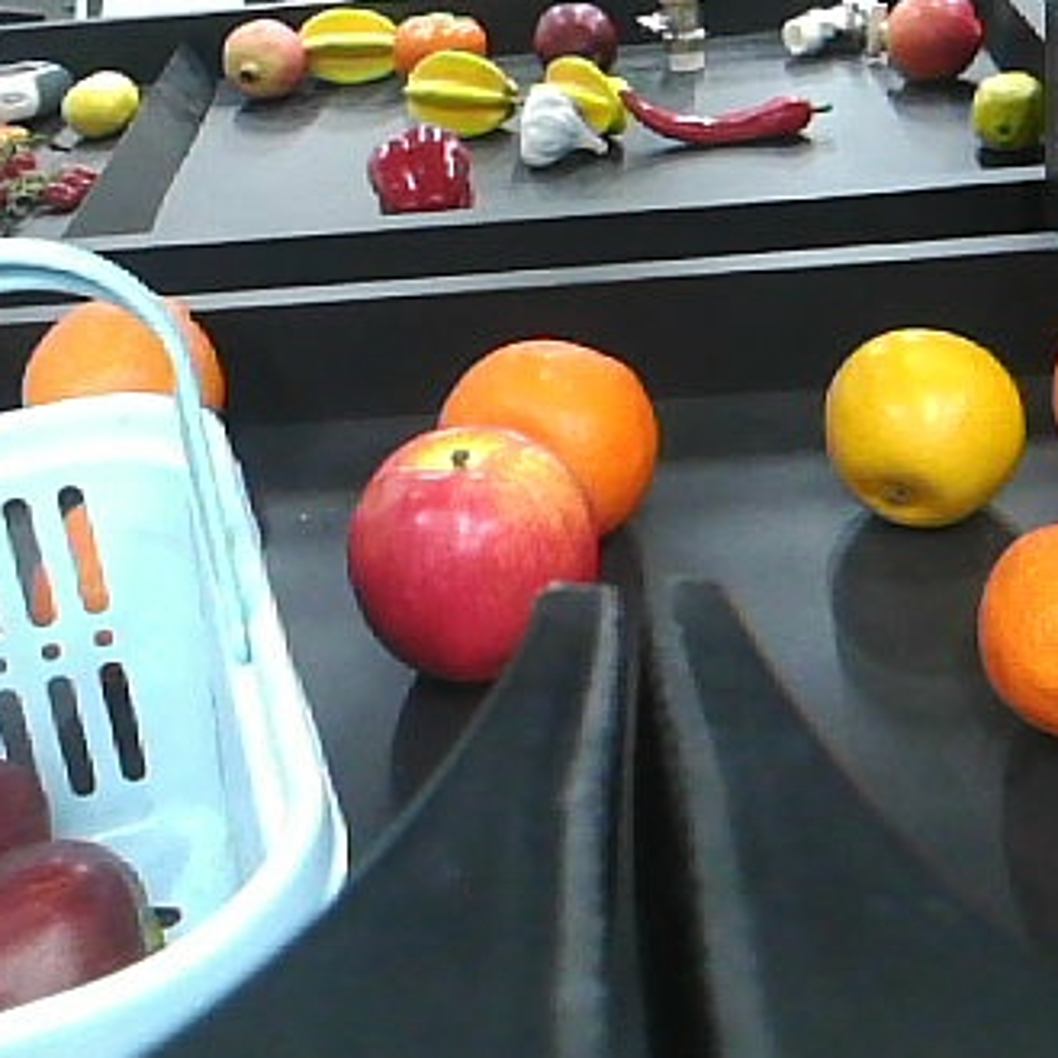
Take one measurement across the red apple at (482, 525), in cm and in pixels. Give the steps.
Physical size ~ 9.2 cm
Edge pixels: (376, 632), (553, 454)
Size in the image = sqrt((553 - 376)**2 + (632 - 454)**2) = 251 px
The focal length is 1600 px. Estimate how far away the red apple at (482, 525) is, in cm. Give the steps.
Depth = focal length * physical size / size in the image = 1600 * 9.2 / 251 = 58.6 cm
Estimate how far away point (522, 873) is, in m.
0.078
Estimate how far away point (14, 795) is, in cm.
48.5
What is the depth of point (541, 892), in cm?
7.7
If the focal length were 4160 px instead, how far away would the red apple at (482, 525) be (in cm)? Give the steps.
Depth = focal length * physical size / size in the image = 4160 * 9.2 / 251 = 152.5 cm
